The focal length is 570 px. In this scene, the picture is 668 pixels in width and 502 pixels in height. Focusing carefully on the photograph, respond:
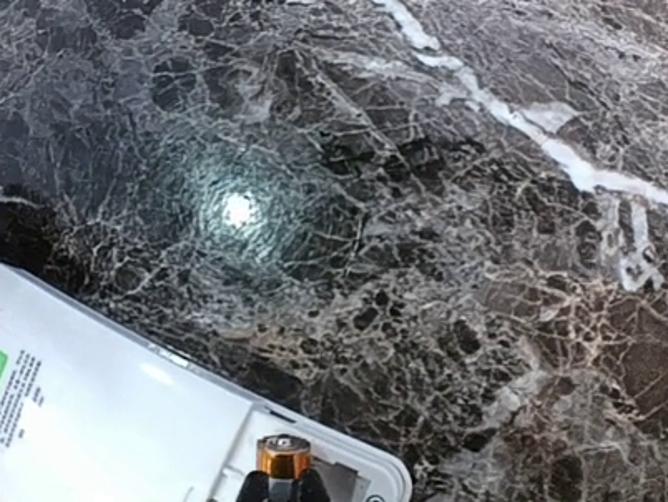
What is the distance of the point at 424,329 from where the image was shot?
0.408 feet

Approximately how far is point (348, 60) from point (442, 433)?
9.6 cm

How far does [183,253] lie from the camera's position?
0.460ft

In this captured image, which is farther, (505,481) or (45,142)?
(45,142)

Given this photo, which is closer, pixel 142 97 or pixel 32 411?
pixel 32 411

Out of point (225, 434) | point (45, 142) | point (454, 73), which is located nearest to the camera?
point (225, 434)

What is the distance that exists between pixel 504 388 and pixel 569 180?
0.050 metres

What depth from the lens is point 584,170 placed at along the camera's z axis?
126 millimetres

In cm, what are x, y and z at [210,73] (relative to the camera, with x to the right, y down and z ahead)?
(-3.5, -5.0, 15.3)

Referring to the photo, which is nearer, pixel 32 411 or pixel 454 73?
pixel 32 411

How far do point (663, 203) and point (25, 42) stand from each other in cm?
20.8

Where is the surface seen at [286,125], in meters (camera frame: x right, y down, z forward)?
(-0.012, -0.032, 0.144)

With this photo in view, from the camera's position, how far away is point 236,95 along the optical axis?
0.491 ft

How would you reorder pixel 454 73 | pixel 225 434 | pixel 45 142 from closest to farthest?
pixel 225 434 → pixel 454 73 → pixel 45 142

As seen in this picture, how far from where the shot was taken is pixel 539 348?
0.118 metres

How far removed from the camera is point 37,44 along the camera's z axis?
0.173m

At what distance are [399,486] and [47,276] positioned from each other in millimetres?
109

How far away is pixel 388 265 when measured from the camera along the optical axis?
13.0cm

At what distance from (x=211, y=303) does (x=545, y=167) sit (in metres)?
0.086

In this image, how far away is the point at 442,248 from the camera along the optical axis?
0.128 metres

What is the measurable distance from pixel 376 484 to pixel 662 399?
0.065m

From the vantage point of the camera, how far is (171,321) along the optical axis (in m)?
0.136

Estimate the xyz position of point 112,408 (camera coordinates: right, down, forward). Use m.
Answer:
(-0.047, 0.035, 0.114)
